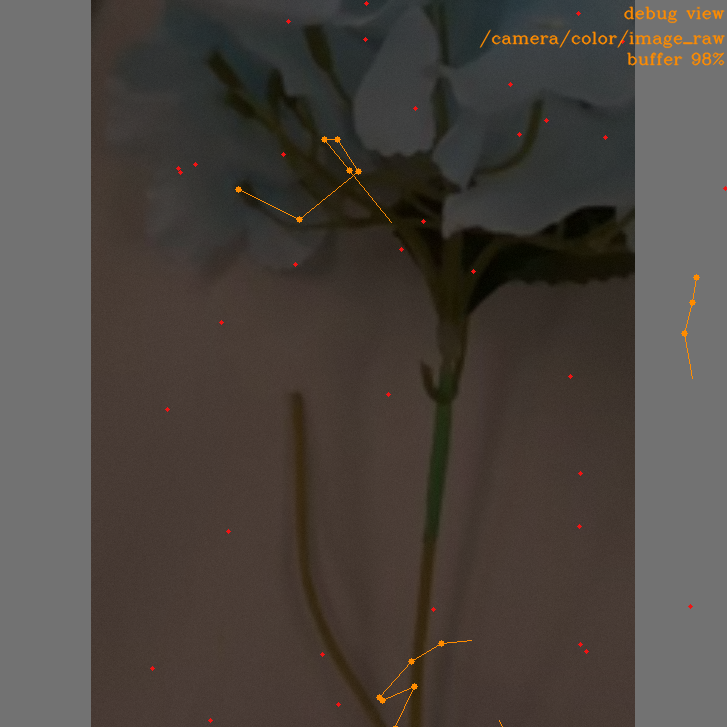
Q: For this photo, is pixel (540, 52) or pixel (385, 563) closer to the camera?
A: pixel (540, 52)
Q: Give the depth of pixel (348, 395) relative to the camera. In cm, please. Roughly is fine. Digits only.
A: 27
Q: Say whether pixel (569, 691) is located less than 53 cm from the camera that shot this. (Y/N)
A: Y.
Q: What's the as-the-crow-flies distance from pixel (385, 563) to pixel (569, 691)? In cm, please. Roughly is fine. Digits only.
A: 6
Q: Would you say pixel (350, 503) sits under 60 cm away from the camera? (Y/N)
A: Y.
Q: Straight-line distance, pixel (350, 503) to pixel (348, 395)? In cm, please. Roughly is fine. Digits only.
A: 3
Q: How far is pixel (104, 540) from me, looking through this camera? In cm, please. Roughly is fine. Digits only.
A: 27
